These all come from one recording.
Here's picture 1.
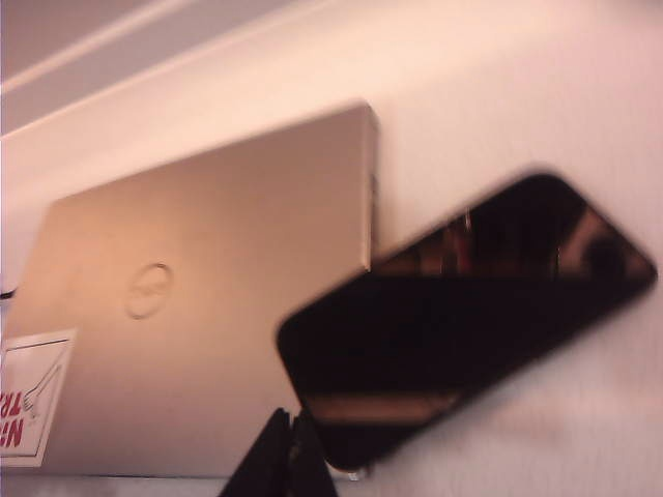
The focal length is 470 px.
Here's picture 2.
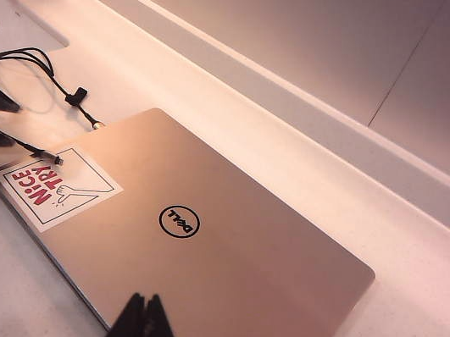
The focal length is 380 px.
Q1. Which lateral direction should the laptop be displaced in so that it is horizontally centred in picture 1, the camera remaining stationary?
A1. right

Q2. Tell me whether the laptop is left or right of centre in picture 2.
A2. left

